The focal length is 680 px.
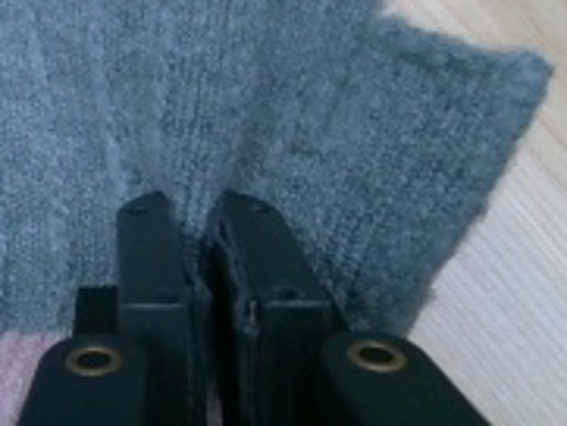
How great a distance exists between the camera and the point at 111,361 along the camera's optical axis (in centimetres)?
6.8

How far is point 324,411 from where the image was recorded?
7.1 centimetres

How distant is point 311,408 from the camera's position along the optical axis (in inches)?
3.09

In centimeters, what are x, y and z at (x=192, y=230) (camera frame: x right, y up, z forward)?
(-1.4, -0.3, 10.7)

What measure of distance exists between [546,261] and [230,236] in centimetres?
17.4

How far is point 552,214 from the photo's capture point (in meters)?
0.245

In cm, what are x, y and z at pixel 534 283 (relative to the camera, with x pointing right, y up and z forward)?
(7.8, -2.2, 24.0)

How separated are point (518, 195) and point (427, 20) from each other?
6.6cm

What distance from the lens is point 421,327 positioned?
232 millimetres

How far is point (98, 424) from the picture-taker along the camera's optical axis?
0.058 meters

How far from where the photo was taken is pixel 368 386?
6.8cm

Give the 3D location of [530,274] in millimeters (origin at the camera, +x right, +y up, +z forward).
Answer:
(77, -19, 241)

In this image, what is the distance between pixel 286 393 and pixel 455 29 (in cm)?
19.9

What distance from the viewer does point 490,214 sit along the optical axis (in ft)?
0.792

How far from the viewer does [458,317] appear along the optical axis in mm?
234
